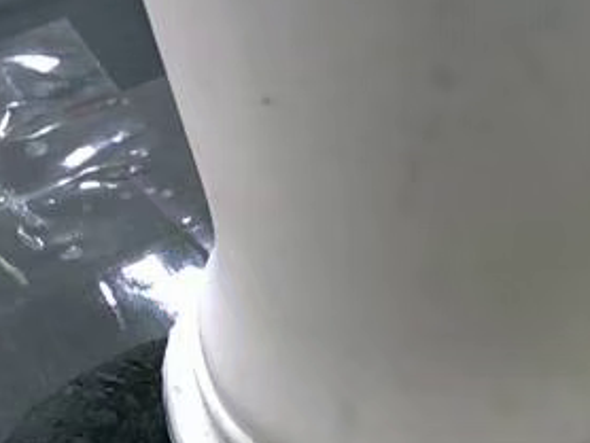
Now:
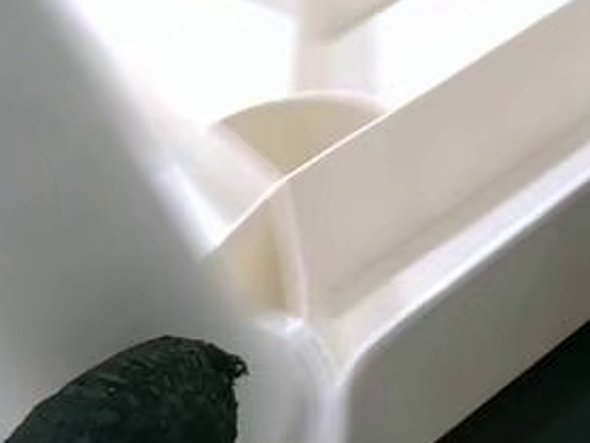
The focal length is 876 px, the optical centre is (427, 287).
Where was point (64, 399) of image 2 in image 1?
on the gripper
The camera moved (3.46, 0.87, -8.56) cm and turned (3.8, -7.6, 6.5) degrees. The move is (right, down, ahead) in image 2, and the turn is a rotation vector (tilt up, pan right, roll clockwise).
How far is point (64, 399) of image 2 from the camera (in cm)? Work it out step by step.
In image 1: it moves with the camera, so can't triangulate
Depth by eye ≈ 8.1 cm
